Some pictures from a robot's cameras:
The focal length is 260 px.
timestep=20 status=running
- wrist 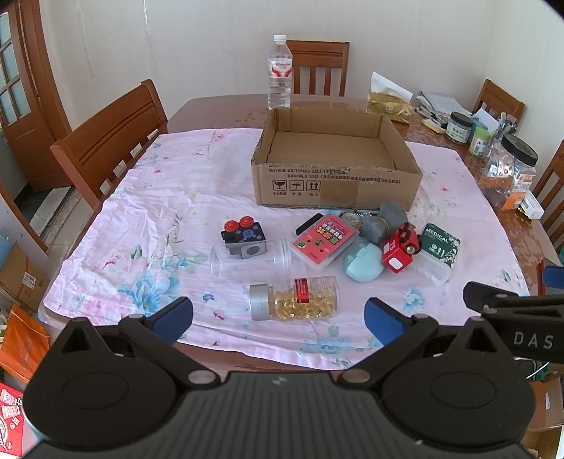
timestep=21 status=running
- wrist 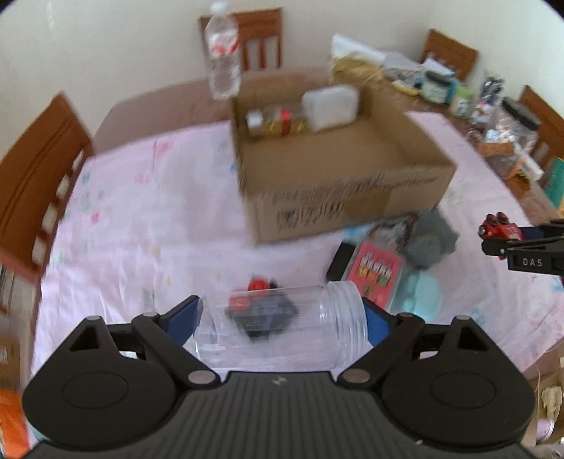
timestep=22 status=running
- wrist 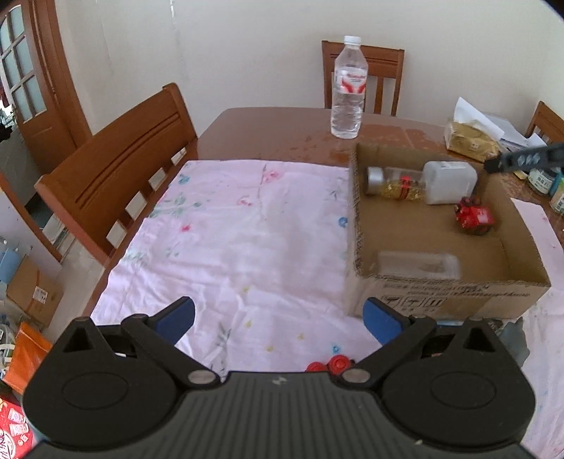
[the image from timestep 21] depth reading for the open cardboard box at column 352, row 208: 27 cm.
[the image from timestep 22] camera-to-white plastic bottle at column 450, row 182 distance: 32 cm.
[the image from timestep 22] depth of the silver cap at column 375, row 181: 33 cm.
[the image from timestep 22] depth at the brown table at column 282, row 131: 55 cm.
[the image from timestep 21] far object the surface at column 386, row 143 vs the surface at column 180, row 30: The surface at column 180, row 30.
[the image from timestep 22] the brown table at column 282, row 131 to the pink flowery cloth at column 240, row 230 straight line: 31 cm.
